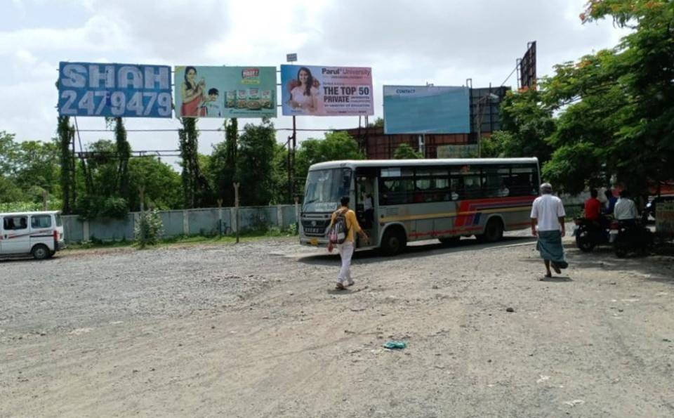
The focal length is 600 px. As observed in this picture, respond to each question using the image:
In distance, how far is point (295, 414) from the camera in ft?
15.7

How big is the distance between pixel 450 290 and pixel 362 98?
85.4ft

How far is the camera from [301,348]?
679 cm

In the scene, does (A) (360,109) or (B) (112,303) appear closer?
(B) (112,303)

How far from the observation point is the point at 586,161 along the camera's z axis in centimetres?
1562

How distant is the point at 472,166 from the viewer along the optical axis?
19.2m

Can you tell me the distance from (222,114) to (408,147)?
15622 mm

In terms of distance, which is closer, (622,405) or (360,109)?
(622,405)

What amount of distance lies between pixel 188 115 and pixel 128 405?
2890 centimetres

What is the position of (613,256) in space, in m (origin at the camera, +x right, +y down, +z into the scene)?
(6.81, 1.16, 14.79)

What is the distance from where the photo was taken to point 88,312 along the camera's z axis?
32.1 ft

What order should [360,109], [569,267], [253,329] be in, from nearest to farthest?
[253,329] < [569,267] < [360,109]

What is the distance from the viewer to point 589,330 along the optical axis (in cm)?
705

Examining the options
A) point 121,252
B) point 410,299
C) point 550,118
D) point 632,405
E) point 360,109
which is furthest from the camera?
point 360,109

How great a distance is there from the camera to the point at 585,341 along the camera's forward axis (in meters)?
6.61

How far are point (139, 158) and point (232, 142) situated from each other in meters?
7.89

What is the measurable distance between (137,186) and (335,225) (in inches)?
1081

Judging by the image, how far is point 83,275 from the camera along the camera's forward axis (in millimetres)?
15461

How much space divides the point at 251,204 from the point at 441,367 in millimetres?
29673

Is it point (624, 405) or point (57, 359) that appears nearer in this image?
point (624, 405)

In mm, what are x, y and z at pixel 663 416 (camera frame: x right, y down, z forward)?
(2459, 1562, 4527)

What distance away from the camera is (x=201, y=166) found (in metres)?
38.8

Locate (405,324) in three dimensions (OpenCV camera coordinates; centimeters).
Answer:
(89, 149, 777)
